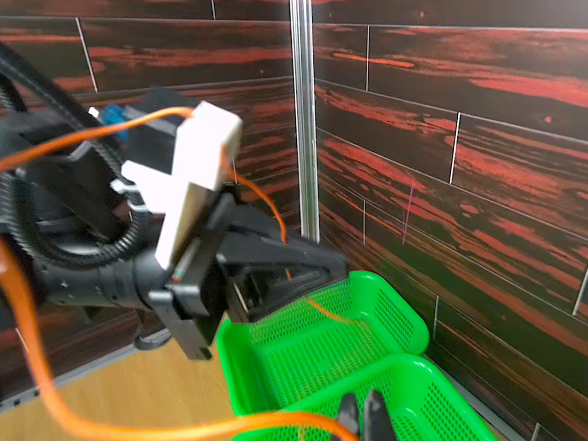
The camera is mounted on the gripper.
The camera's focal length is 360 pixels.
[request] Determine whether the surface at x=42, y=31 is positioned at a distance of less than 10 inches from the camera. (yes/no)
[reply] no
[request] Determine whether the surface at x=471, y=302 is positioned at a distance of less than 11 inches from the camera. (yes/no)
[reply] no
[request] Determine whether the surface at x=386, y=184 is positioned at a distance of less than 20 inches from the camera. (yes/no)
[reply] no
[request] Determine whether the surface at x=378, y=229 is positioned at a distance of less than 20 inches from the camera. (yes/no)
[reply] no
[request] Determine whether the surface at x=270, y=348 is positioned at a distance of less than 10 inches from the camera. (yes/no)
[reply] no
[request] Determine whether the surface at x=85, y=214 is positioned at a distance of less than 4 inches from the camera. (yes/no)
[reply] no
